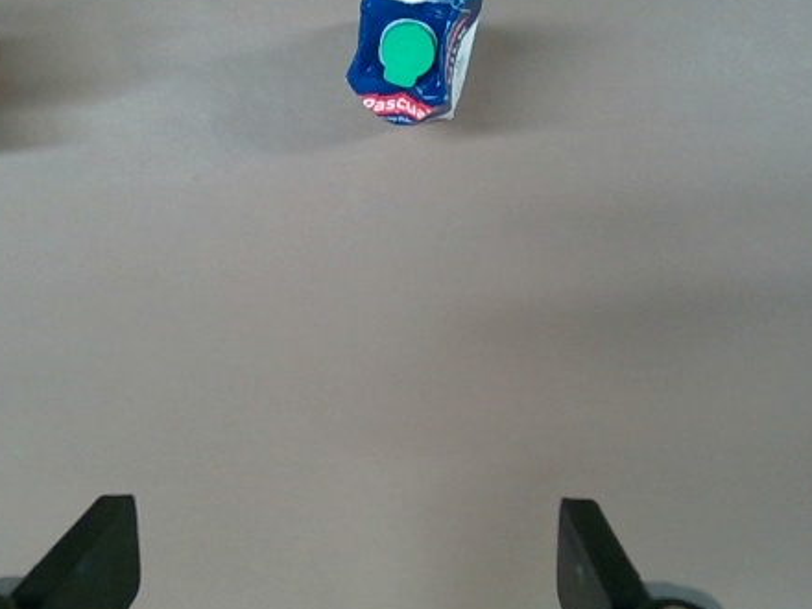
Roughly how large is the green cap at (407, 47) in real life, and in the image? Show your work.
Actual size ≈ 3.8 cm
Endpoints: (407, 19), (407, 87)
Size in pixels = 87 - 19 = 68 px
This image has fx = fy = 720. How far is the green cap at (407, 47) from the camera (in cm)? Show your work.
Distance = focal length * actual size / size in pixels = 720 * 3.8 / 68 = 40.2 cm
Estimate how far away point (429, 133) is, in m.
0.596
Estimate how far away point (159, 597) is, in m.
0.690
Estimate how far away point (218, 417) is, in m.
0.652
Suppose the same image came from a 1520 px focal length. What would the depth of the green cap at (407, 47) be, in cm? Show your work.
Distance = focal length * actual size / size in pixels = 1520 * 3.8 / 68 = 84.9 cm
